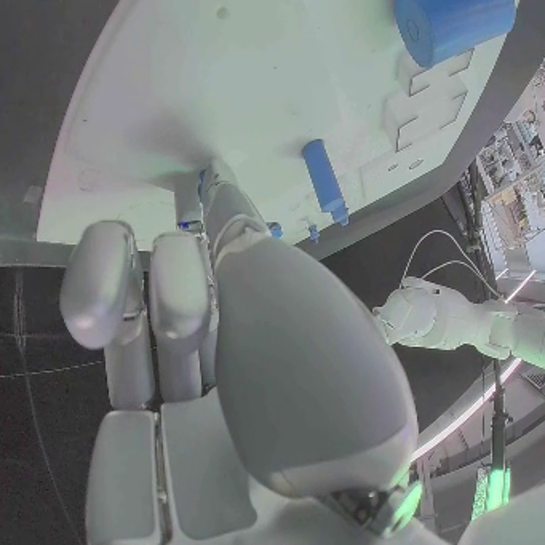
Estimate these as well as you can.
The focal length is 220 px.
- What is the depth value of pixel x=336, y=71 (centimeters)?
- 9.6 cm
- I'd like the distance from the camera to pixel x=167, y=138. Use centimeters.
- 9.9 cm
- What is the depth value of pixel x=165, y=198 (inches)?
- 6.1 in
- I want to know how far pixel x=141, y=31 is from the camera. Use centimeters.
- 4.8 cm
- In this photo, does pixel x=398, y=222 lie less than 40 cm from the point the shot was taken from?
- No
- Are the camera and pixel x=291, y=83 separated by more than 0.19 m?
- No
